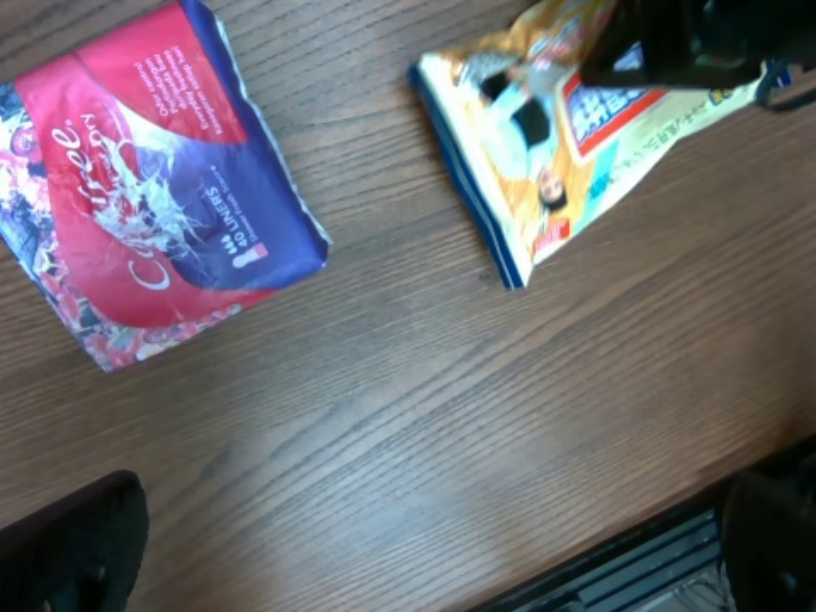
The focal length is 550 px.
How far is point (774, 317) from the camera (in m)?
0.422
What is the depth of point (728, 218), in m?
0.388
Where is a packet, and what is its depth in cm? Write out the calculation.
Position in the image: (114, 160)
Opposite edges: (64, 57), (200, 331)
Apparent size = √((200 - 64)² + (331 - 57)²) = 306 px
Actual size ≈ 12.6 cm
Distance from the camera = focal length × actual size / apparent size = 550 × 12.6 / 306 = 22.6 cm
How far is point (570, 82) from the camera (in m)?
0.314
